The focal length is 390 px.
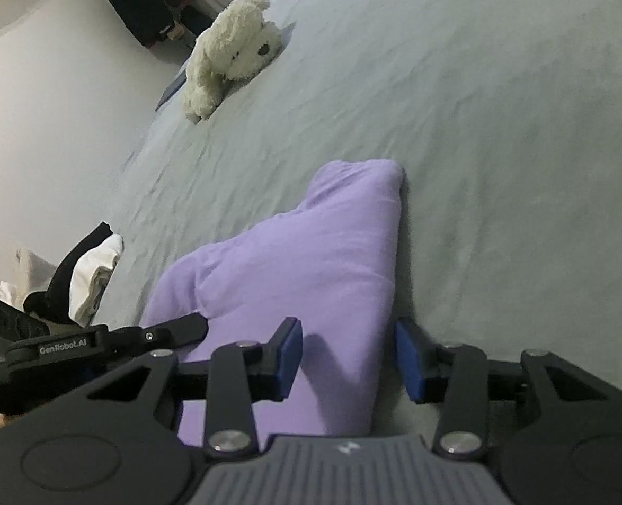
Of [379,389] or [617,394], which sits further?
[379,389]

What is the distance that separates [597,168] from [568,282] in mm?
48

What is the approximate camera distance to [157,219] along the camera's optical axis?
1.710ft

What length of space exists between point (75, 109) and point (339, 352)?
2.290m

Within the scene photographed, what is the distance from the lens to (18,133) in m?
1.536

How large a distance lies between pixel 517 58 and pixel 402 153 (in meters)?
0.085

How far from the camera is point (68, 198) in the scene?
5.581 feet

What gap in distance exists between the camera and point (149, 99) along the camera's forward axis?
7.140ft

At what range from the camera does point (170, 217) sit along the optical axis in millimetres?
473

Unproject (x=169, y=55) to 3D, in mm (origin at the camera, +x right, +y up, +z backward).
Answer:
(-1013, 1340, -2354)

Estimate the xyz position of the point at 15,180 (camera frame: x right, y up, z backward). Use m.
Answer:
(-1.464, 0.322, -1.497)

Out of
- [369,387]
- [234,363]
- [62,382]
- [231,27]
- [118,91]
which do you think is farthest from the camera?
[118,91]

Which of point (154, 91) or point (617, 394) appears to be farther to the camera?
point (154, 91)

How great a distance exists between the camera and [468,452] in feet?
0.167

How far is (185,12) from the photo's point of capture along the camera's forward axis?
7.241 feet

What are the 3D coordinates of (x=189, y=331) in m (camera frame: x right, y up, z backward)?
(-0.073, -0.048, -0.226)

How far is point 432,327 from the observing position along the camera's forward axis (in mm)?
140

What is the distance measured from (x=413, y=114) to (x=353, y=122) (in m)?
0.056

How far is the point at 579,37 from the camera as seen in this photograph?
143 millimetres

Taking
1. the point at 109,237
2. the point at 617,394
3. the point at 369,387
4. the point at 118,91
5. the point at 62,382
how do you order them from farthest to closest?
the point at 118,91 → the point at 109,237 → the point at 62,382 → the point at 369,387 → the point at 617,394

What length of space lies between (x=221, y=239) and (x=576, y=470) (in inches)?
12.02

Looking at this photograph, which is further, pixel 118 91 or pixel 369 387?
pixel 118 91

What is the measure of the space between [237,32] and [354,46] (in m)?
0.271
